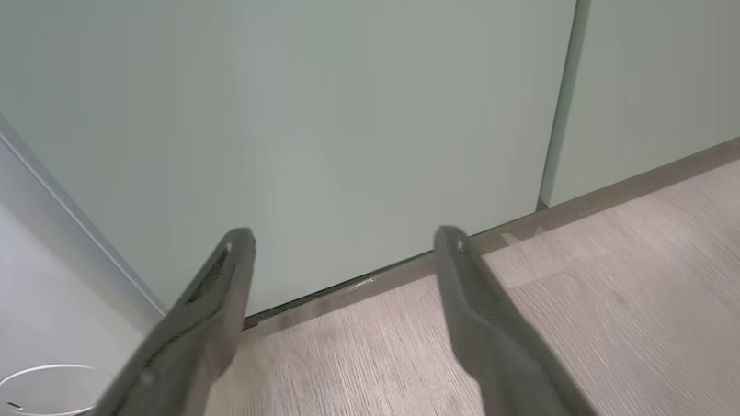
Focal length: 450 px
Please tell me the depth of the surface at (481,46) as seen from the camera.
35.9 cm
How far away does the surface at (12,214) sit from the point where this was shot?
29.9 cm
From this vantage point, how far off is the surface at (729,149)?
70.0 cm
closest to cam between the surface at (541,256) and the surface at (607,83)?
the surface at (607,83)
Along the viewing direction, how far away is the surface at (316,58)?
31.6 cm
